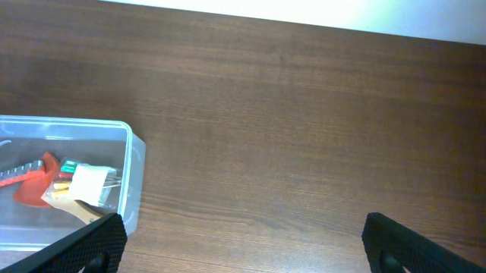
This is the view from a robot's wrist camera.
Measured sideways from the fingers, the position of the container at [130, 171] is 6.6 inches left.
Seen from the camera, the container at [130, 171] lies at a depth of 14.7 inches.
